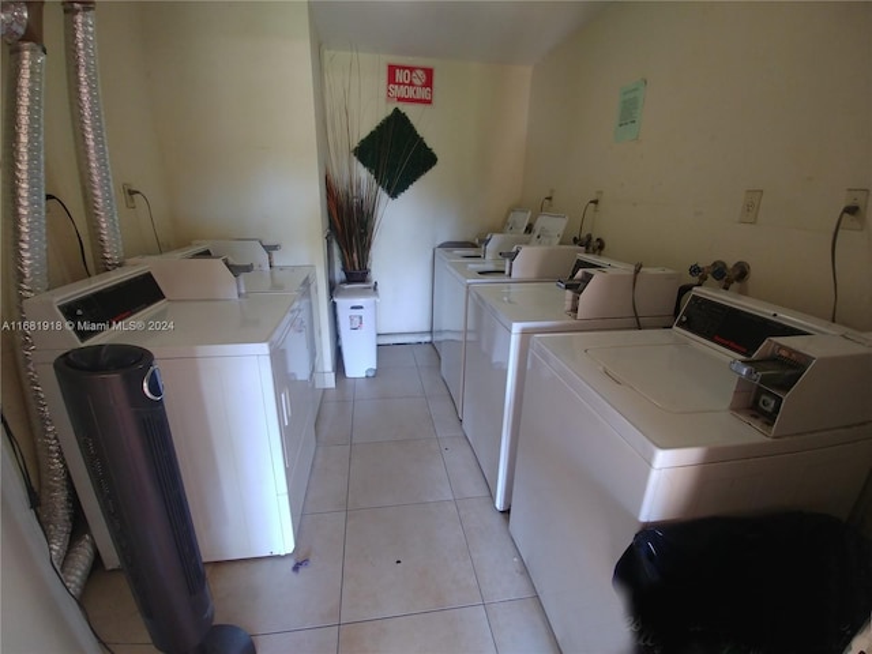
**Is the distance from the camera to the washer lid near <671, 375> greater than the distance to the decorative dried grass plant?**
No.

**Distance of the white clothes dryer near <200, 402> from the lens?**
1.45 m.

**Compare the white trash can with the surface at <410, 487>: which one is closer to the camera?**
The surface at <410, 487>.

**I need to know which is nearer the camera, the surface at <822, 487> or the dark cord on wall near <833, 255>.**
The surface at <822, 487>.

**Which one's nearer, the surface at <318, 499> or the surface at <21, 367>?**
The surface at <21, 367>.

